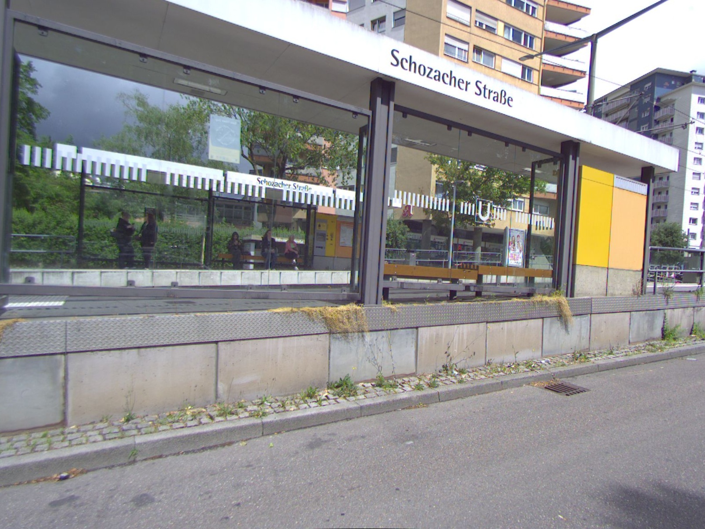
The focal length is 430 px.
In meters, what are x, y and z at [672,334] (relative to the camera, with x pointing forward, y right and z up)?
(8.19, 6.23, -1.31)

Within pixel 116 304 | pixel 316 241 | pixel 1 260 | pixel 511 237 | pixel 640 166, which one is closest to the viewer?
pixel 1 260

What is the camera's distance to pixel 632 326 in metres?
7.76

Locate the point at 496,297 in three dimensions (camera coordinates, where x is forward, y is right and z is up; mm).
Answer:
(6084, 2053, -456)

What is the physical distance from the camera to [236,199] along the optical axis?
54576 millimetres

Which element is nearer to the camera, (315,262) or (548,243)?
(548,243)

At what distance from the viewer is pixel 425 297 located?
5959 mm

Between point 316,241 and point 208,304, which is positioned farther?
point 316,241

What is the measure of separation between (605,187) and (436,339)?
4316 millimetres

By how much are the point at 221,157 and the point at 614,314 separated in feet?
22.9

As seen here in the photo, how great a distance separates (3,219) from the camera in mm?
4051

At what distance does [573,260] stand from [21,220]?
74.3 ft

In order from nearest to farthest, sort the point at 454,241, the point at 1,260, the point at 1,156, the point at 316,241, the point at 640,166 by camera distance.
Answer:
the point at 1,260
the point at 1,156
the point at 640,166
the point at 316,241
the point at 454,241

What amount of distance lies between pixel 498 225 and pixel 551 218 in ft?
103

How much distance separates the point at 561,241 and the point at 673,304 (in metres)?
3.73

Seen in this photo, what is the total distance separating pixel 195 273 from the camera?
1255 cm

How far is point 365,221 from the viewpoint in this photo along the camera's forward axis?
16.5 feet

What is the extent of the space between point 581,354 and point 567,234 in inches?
71.6

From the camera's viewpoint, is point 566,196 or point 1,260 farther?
point 566,196

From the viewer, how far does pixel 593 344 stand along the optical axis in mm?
7174

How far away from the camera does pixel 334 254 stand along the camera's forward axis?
55.6 ft

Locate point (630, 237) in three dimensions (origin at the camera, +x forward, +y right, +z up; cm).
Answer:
(769, 506, 47)

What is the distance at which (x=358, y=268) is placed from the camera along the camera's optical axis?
16.6 ft
